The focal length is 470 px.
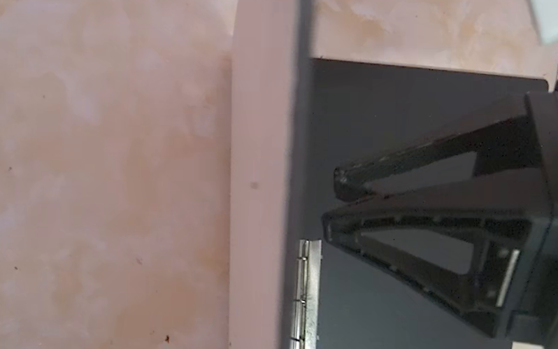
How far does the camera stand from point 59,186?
0.239 meters

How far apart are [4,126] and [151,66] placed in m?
0.079

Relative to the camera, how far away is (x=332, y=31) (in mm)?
300

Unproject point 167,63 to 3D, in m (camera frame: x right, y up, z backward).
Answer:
(-0.062, 0.054, -0.259)

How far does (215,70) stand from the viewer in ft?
0.889

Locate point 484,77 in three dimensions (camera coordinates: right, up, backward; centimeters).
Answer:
(14.1, 6.0, -35.3)

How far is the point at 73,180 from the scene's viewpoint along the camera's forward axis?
241 millimetres

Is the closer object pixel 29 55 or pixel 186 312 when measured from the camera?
pixel 29 55

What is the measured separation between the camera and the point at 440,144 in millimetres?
205

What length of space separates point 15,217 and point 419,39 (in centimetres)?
26.4

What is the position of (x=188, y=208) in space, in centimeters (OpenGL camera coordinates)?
(-5.4, -2.0, -26.8)

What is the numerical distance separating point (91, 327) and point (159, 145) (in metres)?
0.102

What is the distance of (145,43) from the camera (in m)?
0.254

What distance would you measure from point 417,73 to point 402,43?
0.069 ft

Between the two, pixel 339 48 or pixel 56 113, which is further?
pixel 339 48

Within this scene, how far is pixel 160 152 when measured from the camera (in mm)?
260

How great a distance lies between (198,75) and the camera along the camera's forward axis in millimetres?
266

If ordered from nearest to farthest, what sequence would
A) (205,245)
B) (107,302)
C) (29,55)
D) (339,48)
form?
(29,55) < (107,302) < (205,245) < (339,48)

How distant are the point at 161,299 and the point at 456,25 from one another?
256mm

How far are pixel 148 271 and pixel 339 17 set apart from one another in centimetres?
18.1

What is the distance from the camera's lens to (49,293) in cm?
23.9

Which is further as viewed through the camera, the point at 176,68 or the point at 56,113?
the point at 176,68

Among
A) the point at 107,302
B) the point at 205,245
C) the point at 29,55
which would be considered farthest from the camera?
the point at 205,245
